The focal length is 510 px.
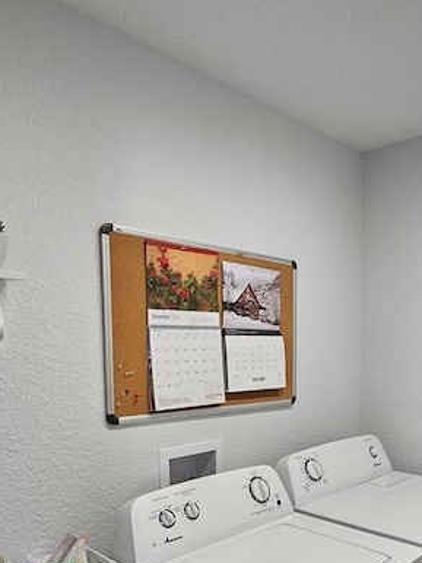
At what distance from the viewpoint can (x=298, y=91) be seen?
7.01ft

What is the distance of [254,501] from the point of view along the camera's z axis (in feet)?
5.43

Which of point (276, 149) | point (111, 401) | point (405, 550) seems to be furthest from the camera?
point (276, 149)

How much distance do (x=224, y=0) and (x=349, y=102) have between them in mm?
748

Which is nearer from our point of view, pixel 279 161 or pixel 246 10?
pixel 246 10

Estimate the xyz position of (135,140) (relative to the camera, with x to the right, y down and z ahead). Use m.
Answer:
(-0.22, -0.41, 1.81)

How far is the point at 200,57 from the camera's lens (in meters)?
1.95

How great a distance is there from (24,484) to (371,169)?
2126 millimetres

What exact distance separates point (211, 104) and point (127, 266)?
0.71 meters

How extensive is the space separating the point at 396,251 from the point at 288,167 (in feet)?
2.21

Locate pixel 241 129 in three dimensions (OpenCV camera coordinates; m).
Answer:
(0.13, -0.54, 2.14)

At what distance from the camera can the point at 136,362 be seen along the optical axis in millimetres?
1681

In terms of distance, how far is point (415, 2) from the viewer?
162cm

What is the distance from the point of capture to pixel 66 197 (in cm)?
164

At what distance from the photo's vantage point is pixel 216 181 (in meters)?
2.02

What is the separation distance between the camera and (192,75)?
6.56 ft

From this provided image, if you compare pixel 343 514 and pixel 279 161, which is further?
pixel 279 161

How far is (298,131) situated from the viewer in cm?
237

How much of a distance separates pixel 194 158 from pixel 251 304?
55 cm

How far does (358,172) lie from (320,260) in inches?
22.1

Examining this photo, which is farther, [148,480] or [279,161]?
[279,161]

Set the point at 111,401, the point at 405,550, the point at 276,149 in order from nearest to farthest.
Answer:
the point at 405,550, the point at 111,401, the point at 276,149

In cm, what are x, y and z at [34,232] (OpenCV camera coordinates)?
(-48, -11, 156)
